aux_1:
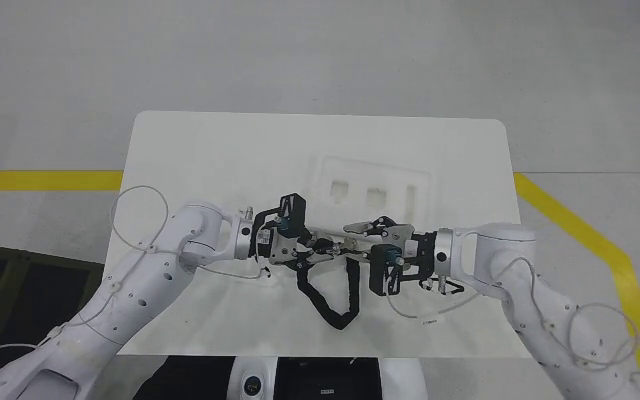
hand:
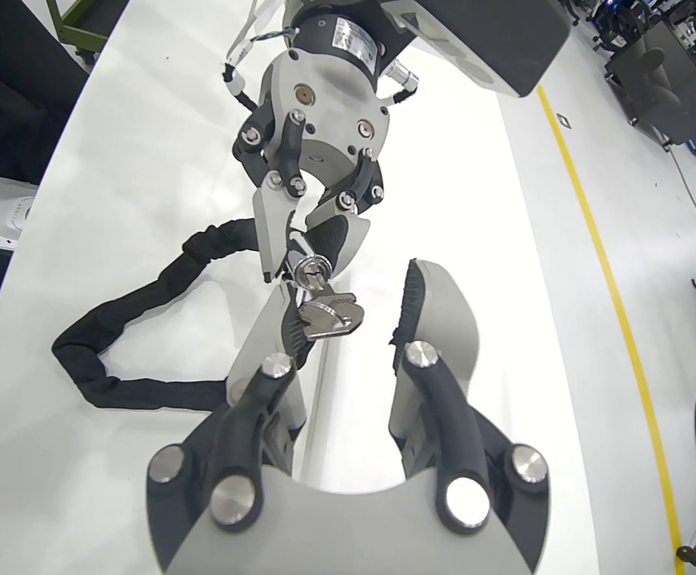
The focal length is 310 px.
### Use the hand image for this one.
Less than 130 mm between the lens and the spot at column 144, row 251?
nope

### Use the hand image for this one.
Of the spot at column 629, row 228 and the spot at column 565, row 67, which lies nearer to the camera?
the spot at column 629, row 228

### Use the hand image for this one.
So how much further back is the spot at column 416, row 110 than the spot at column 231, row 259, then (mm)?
174 mm

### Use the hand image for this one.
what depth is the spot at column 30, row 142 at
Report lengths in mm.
474 mm

